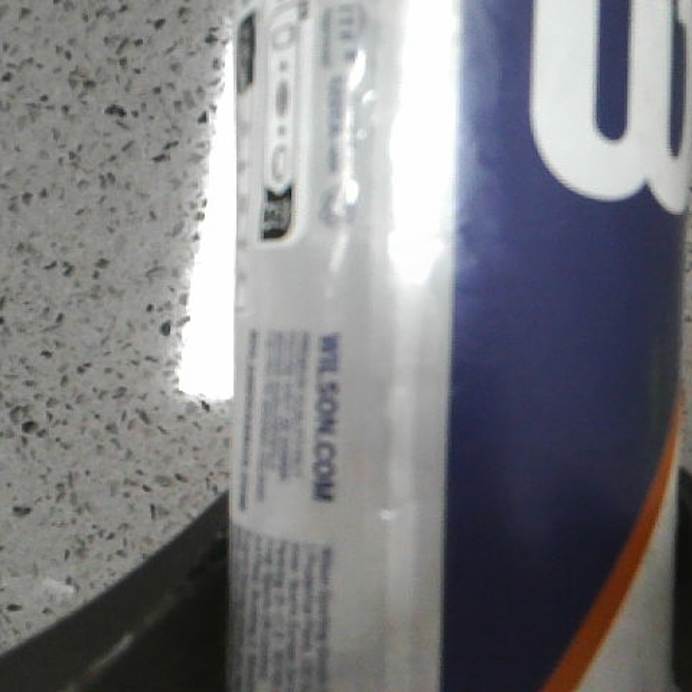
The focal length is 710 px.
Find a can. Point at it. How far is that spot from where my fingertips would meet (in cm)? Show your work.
Where the fingertips would meet: pixel (461, 524), depth ≈ 11.7 cm
Can: pixel (463, 202), depth ≈ 7.6 cm
Forward = object depth − fingertip depth = 7.6 − 11.7 = -4.1 cm
Right of the fingertips ≈ -0.1 cm
Down from the fingertips ≈ -4.5 cm
Straight-line distance = √(forward² + right² + down²) = √((-4.1)² + (-0.1)² + (-4.5)²) = 6.1 cm
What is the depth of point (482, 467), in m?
0.07
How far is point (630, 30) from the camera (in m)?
0.08
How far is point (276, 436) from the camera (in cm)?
7.8
